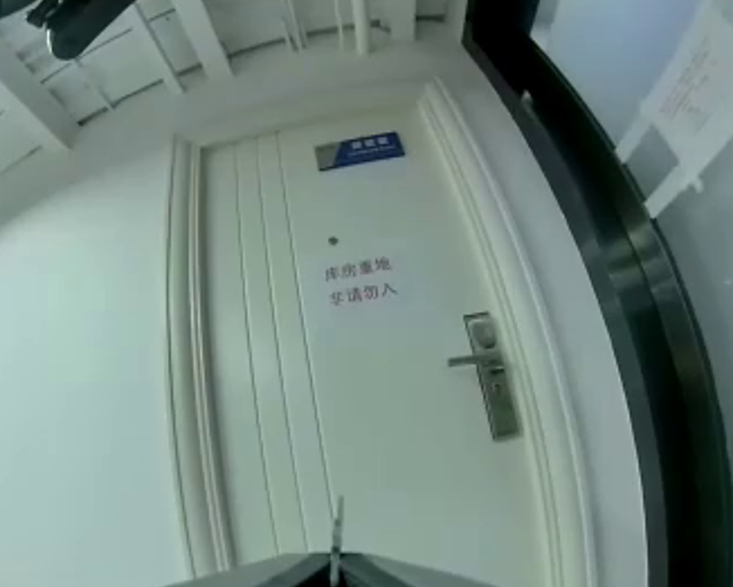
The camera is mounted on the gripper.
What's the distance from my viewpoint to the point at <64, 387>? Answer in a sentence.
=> That's 32 in.
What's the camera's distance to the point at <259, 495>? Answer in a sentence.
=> It's about 28 in away.
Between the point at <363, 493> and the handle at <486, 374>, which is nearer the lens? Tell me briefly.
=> The point at <363, 493>.
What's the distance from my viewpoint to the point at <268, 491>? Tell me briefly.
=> 28 in from the camera.
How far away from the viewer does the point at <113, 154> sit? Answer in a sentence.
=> I'd estimate 49 in.
